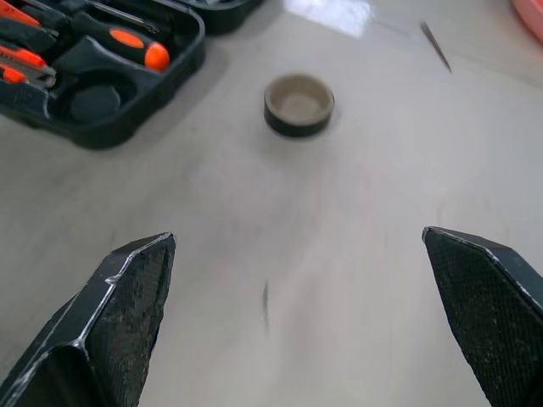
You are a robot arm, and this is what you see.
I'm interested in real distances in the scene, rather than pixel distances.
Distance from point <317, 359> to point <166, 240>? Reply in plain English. Looks like 114mm.
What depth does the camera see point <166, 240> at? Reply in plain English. Estimated at 94mm.
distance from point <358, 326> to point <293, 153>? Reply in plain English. Looks like 118mm.
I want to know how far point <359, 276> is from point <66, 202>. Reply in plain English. They're about 182mm apart.
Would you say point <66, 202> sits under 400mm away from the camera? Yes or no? yes
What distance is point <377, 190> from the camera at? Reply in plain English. The camera is 222mm from point <377, 190>.
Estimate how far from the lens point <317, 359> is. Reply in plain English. Around 168mm.
